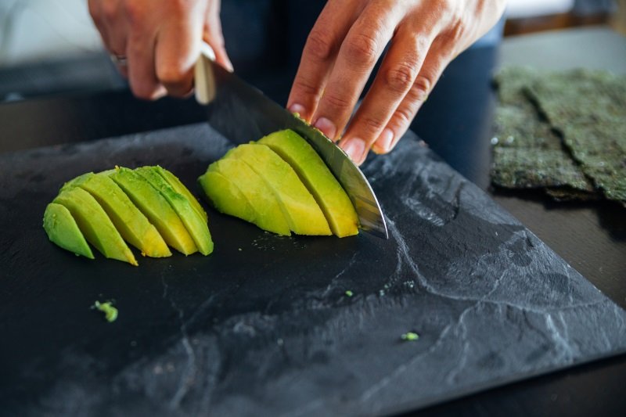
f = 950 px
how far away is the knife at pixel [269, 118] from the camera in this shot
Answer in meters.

0.565 meters

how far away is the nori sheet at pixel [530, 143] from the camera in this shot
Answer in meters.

0.617 meters

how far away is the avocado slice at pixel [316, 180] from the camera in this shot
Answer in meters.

0.516 meters

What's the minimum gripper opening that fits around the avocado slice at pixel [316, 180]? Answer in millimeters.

16 millimeters

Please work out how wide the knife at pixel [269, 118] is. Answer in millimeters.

36 millimeters

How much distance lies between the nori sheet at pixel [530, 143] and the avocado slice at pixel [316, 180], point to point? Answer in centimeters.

17.5 centimeters

